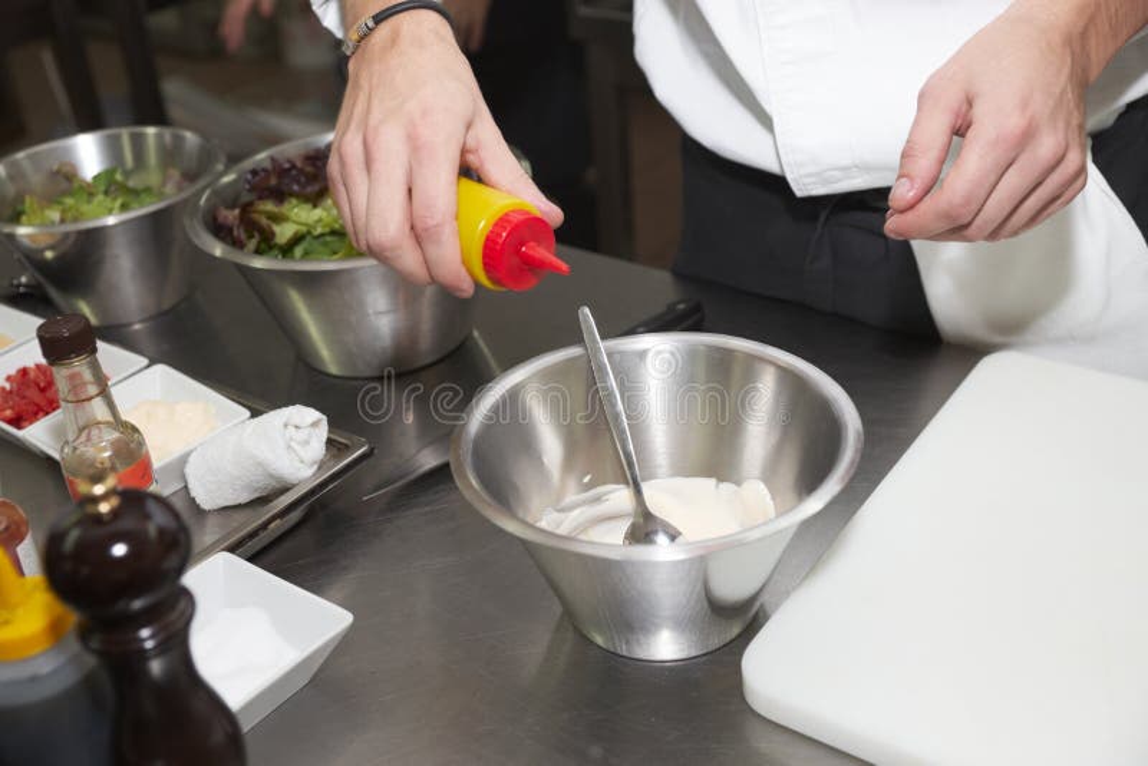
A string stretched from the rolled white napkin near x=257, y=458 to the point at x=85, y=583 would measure 35.0cm.
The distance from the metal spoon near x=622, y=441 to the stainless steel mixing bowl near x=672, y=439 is 7.9cm.
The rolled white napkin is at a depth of 109.6cm.
